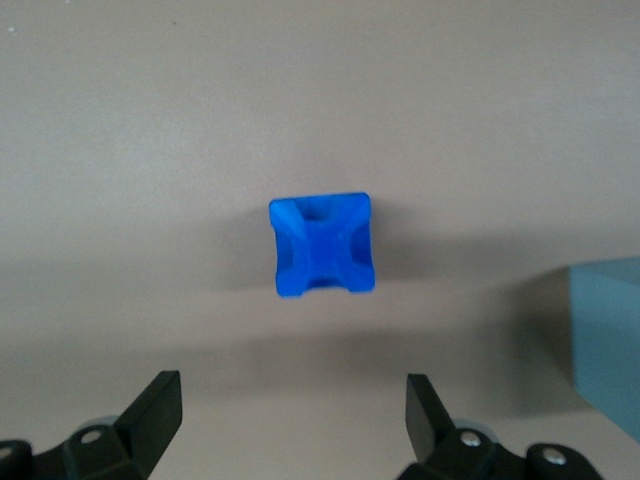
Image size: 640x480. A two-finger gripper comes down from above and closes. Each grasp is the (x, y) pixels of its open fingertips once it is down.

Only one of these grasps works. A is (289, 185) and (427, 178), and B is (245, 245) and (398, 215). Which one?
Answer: B

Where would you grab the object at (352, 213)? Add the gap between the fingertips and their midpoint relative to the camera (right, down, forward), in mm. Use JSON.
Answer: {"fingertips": [[254, 246], [389, 233]], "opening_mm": 68, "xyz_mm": [-1, 0, 193]}

